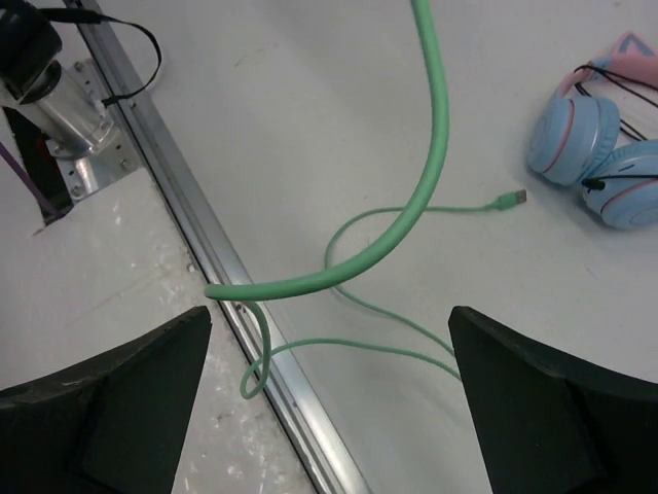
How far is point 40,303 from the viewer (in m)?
0.41

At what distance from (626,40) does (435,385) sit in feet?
1.36

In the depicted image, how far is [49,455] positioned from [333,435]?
12.16 inches

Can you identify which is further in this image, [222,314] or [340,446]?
[222,314]

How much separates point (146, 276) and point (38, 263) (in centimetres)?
12.8

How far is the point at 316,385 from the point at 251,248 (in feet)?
0.49

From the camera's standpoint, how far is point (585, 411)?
7.1 centimetres

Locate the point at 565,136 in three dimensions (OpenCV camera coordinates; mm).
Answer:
(200, -98, 346)

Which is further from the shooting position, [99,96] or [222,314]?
[99,96]

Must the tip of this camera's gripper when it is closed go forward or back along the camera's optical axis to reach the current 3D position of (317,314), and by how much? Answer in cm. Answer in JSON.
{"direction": "forward", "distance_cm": 23.4}

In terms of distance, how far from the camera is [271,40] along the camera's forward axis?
1.684 feet

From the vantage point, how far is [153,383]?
102 millimetres

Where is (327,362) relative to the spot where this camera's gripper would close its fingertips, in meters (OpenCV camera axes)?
(-0.004, 0.079, 0.217)

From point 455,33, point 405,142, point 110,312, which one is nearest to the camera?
point 110,312

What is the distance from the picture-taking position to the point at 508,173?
1.357 ft

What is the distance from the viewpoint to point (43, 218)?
0.45 m

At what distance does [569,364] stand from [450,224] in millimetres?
323

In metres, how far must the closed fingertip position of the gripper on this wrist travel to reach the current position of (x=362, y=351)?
0.23

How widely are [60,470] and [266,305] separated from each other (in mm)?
324

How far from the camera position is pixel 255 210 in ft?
1.41

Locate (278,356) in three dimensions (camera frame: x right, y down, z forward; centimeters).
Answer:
(-5.1, 9.8, 37.2)

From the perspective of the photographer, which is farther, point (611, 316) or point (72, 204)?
point (72, 204)

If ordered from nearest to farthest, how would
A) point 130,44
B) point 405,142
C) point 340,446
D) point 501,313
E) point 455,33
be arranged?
point 340,446 < point 501,313 < point 405,142 < point 455,33 < point 130,44

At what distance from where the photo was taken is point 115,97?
0.48 metres

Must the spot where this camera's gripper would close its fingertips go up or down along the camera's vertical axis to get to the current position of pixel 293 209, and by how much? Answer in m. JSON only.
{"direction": "up", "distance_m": 0.066}

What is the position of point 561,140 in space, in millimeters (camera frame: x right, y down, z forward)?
(198, -95, 348)

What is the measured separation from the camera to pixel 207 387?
0.36 m
